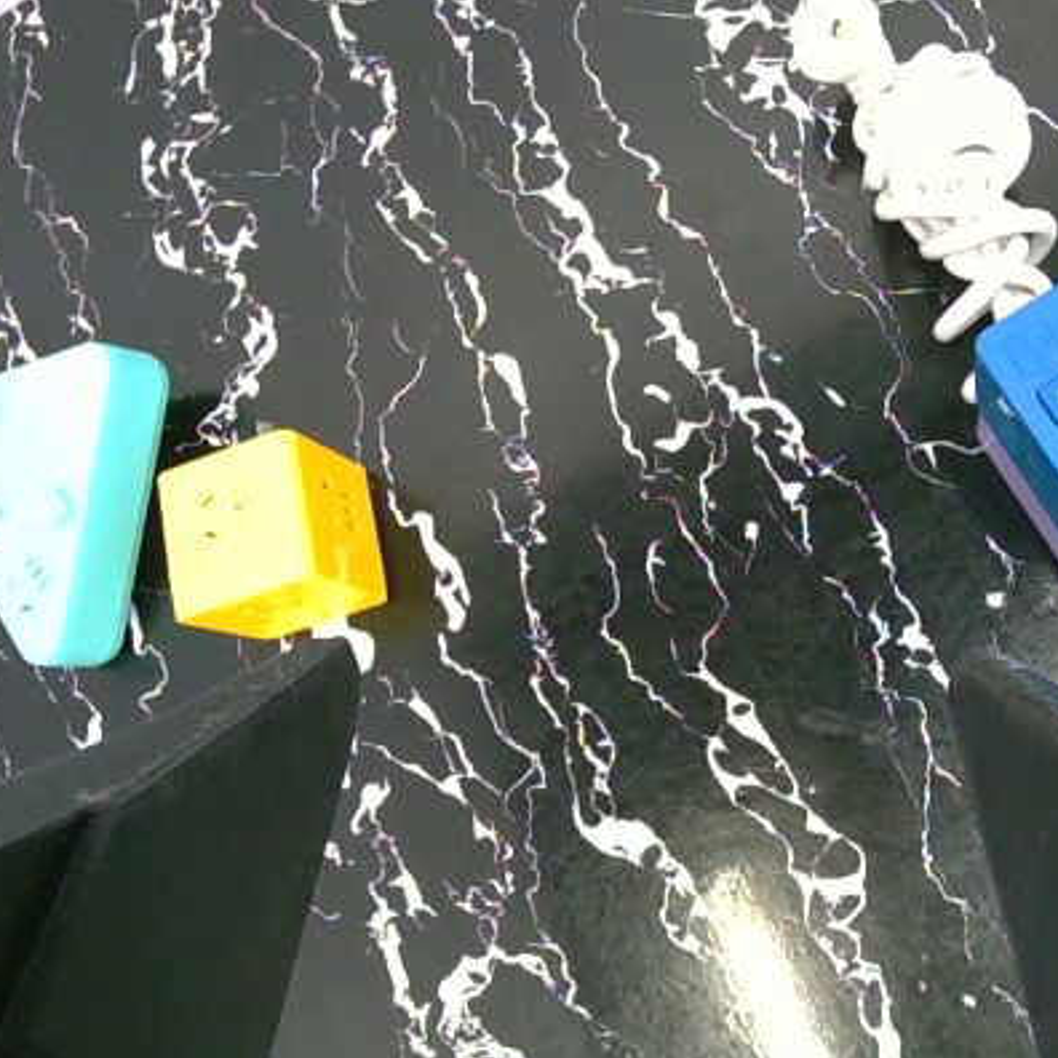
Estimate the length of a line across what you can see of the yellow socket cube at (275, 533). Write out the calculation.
Real size ≈ 7.5 cm
Opposite edges: (169, 553), (372, 516)
Apparent size = √((372 - 169)² + (553 - 516)²) = 206 px
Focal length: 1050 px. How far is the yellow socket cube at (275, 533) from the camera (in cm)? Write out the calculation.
Distance from the camera = focal length × real size / apparent size = 1050 × 7.5 / 206 = 38.2 cm
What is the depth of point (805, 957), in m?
0.354
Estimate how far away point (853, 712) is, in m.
0.367
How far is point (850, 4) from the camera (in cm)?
37.0
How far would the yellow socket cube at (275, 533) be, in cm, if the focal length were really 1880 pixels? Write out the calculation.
Distance from the camera = focal length × real size / apparent size = 1880 × 7.5 / 206 = 68.4 cm
